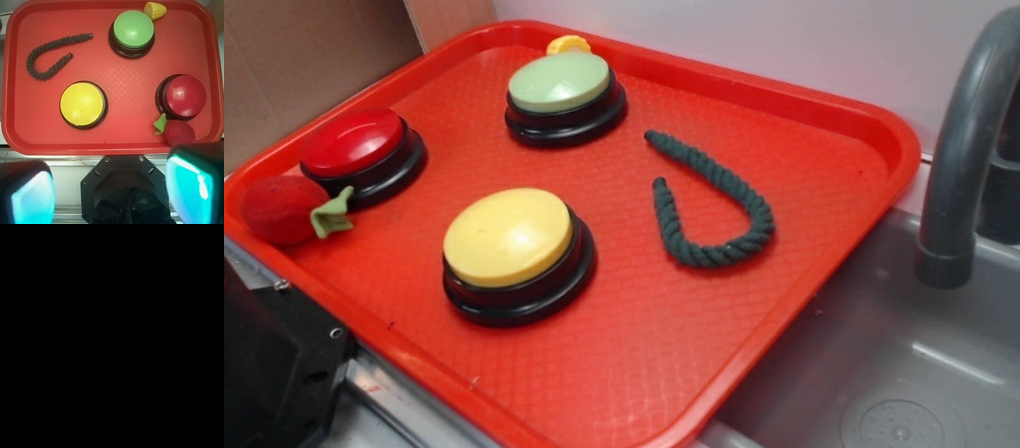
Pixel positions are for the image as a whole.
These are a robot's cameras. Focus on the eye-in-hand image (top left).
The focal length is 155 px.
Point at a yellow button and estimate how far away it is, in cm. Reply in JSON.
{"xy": [83, 103], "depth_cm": 24.9}
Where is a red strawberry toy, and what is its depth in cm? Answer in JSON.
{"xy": [179, 132], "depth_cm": 24.8}
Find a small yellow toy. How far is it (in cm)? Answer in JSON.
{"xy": [155, 10], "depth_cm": 27.0}
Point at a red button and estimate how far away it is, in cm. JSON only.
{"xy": [185, 95], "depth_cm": 24.7}
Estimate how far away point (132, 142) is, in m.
0.283
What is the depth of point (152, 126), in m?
0.286
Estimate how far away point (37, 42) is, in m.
0.292
